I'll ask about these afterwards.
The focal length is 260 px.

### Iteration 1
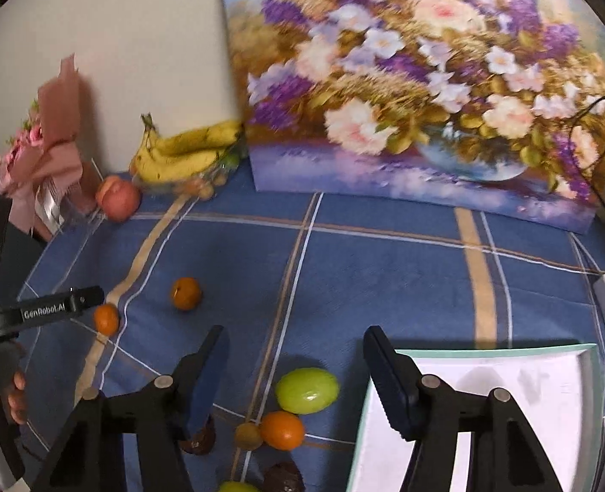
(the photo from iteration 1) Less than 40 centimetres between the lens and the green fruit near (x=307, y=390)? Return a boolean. True
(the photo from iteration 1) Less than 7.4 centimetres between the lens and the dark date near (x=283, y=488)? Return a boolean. False

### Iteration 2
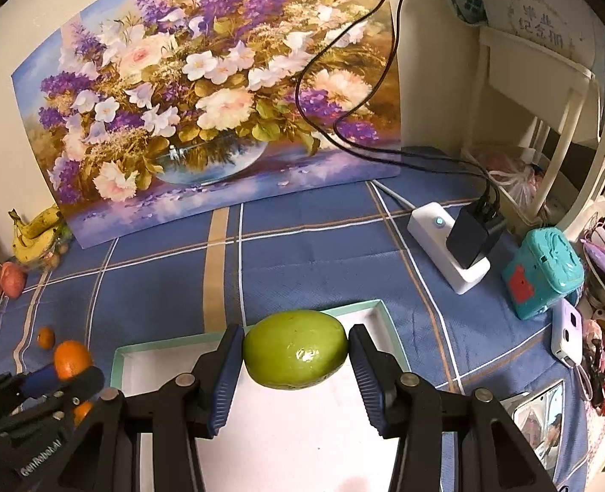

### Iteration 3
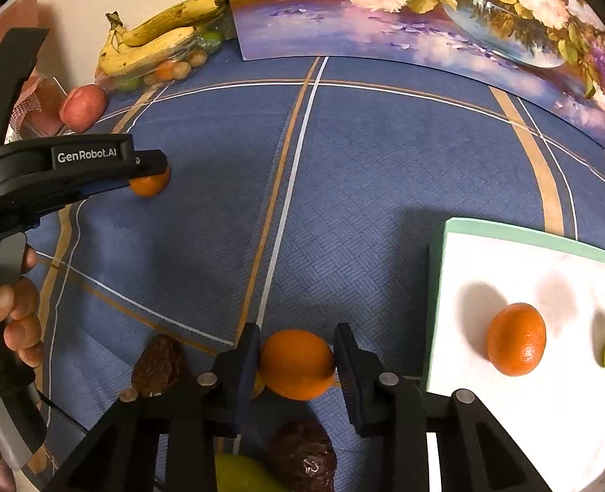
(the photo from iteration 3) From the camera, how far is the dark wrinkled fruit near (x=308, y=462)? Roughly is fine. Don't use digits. Eight centimetres
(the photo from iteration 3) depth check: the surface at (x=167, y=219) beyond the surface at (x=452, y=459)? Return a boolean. True

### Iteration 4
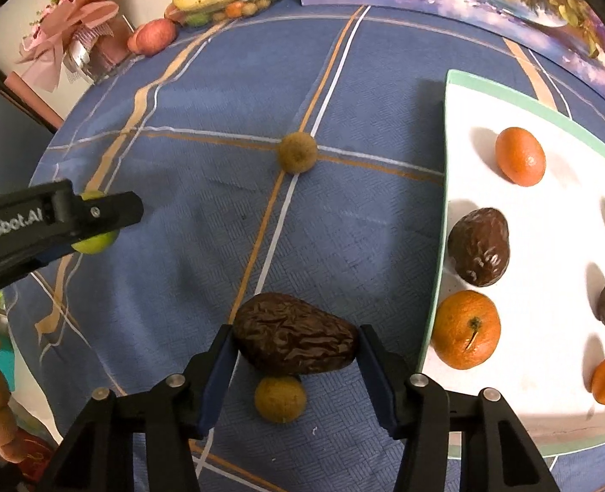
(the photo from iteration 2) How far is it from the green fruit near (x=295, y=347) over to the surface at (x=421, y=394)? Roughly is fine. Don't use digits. Five centimetres
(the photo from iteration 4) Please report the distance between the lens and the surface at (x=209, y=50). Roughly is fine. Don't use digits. Twenty-five centimetres
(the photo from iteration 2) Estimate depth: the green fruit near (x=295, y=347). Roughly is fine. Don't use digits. Ten centimetres
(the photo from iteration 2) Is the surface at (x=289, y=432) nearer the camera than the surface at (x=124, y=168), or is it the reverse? The surface at (x=289, y=432)
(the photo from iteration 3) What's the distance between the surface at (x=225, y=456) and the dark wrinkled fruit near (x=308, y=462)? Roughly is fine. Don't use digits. Four centimetres
